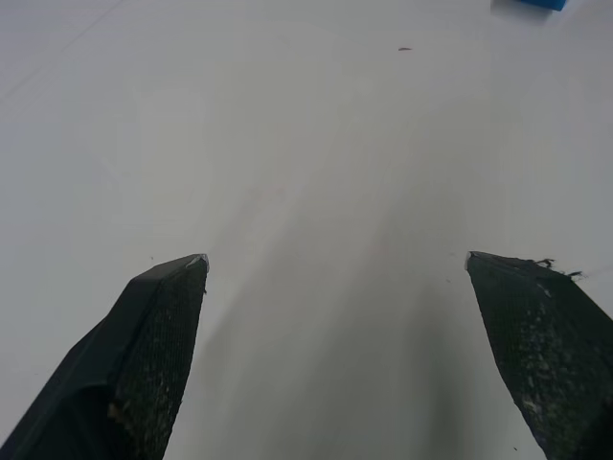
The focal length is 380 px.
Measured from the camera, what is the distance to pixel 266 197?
0.181 meters

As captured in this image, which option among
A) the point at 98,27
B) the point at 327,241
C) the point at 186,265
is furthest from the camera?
the point at 98,27

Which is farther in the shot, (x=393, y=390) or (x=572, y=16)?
(x=572, y=16)

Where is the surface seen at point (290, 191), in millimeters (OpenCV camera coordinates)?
(-6, -20, 181)

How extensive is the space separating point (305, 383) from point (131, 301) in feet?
0.284

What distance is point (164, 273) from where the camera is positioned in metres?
0.079

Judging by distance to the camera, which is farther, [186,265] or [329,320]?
[329,320]

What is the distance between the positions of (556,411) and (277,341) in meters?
0.098

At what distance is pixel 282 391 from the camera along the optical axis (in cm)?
13.7

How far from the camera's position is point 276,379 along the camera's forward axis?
0.139 m

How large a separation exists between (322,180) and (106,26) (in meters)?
0.226

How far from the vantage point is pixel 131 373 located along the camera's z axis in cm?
6.0

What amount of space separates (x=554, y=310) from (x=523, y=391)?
21 mm

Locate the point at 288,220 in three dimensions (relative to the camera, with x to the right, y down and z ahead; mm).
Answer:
(-7, -5, 173)

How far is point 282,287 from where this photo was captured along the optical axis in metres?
0.158

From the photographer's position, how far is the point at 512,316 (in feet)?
0.257

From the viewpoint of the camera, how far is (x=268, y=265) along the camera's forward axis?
0.538 feet

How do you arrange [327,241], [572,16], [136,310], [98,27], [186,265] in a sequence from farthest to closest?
[98,27]
[572,16]
[327,241]
[186,265]
[136,310]

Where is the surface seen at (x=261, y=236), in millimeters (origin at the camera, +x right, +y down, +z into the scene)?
(-19, 2, 171)

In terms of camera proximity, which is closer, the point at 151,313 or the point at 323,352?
the point at 151,313

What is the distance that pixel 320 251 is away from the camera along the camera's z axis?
0.539 ft

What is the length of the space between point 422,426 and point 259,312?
72 mm
